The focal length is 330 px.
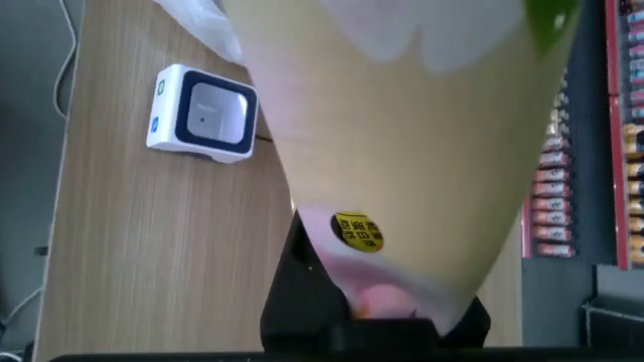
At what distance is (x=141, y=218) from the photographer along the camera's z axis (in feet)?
1.262

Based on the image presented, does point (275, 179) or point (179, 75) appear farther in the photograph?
point (275, 179)

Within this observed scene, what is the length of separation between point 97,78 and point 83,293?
9.15 inches

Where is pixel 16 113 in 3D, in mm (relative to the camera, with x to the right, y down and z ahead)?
(-762, -169, 812)

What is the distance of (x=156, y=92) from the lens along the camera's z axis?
38.6 centimetres

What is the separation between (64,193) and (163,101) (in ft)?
0.457

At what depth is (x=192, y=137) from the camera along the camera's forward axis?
0.375 meters

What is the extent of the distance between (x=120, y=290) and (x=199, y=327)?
4.36 inches

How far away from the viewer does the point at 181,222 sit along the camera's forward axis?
0.414 metres

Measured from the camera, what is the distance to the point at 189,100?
37.4cm

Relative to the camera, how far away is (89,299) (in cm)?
34.7

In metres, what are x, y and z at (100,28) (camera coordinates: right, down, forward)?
(-0.248, -0.170, 0.364)

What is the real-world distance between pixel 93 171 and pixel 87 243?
7.8cm

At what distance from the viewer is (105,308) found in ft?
1.171

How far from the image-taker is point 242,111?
1.329ft

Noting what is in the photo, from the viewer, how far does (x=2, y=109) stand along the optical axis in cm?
79.6

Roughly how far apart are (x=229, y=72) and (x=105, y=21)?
15.2 cm

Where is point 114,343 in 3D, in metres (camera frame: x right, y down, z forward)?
(-0.230, 0.181, 0.361)

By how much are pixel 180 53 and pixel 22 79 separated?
2.331 feet

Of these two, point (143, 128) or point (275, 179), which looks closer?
point (143, 128)
